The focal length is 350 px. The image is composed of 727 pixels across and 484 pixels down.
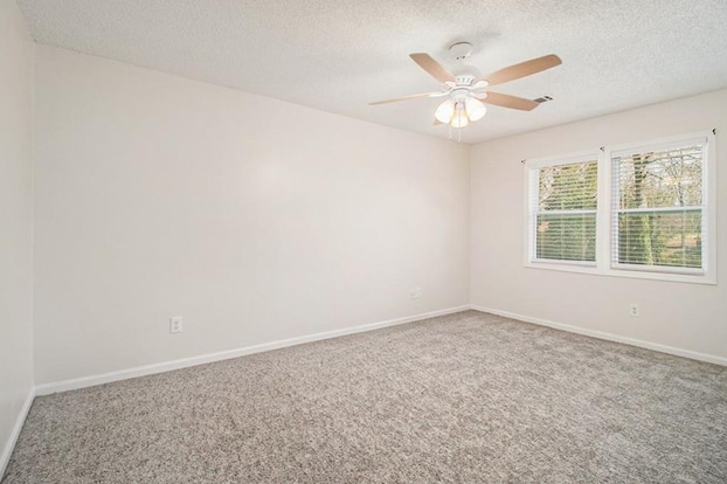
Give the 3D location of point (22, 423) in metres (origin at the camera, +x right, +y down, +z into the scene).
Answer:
(-2.00, 1.07, 2.09)

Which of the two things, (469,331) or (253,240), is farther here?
(469,331)

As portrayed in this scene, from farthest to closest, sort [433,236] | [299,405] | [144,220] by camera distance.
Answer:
[433,236]
[144,220]
[299,405]

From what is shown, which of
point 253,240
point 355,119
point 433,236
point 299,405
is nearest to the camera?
point 299,405

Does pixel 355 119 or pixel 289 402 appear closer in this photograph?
pixel 289 402

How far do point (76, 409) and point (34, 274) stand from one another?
963 millimetres

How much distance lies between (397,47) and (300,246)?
6.70 ft

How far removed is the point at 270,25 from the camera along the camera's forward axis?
7.29 feet

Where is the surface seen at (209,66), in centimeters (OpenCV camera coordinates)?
(-121, -138, 277)

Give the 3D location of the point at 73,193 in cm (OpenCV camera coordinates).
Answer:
(-210, -35, 256)

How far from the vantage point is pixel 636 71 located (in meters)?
2.78

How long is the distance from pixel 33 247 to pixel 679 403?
454 centimetres

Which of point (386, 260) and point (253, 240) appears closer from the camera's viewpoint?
point (253, 240)

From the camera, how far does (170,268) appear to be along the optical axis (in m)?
2.93

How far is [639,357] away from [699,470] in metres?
1.83

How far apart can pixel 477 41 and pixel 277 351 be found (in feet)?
10.1

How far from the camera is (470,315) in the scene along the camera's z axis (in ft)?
16.0

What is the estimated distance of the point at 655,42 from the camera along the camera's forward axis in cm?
234

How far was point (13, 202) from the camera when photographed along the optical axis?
1.98m

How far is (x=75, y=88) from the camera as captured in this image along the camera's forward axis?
101 inches

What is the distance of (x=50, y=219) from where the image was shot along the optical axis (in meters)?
2.49

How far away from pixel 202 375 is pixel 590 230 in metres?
4.28

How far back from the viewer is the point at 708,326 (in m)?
3.20
